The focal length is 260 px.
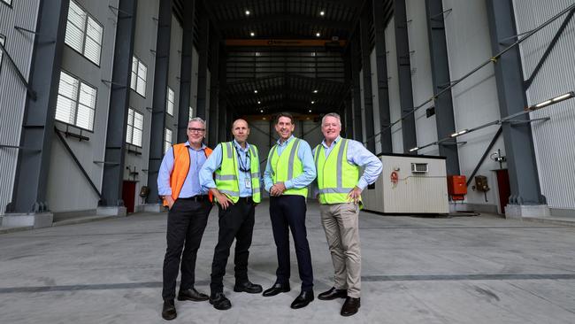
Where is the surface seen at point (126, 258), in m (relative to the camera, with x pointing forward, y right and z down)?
(4.54, -2.79, 1.68)

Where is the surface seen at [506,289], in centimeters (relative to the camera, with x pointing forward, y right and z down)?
(297, 248, 144)

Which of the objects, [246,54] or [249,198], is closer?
[249,198]

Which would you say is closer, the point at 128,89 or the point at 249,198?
the point at 249,198

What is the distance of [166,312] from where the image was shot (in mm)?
2367

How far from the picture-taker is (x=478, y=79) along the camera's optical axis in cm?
1282

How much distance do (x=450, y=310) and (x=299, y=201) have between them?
1.74 meters

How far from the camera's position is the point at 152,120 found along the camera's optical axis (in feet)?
57.5

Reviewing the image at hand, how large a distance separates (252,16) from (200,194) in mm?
29473

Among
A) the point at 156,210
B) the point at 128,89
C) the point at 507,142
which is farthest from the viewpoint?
the point at 156,210

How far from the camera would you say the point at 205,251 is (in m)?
5.04

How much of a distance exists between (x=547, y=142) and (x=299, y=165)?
11.5 metres

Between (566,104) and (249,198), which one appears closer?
(249,198)

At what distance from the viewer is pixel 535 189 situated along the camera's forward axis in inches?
389

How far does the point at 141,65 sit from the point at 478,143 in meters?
19.8

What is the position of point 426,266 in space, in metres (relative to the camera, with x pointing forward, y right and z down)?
(3.88, 2.06, 1.55)

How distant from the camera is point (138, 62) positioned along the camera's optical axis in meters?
16.3

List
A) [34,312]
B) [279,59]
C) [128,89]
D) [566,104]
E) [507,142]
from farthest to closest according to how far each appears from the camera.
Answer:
[279,59], [128,89], [507,142], [566,104], [34,312]

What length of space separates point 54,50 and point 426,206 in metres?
16.3

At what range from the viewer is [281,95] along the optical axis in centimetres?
3806

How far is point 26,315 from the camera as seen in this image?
244 centimetres

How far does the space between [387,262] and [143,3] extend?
2080 cm

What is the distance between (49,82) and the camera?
930 cm
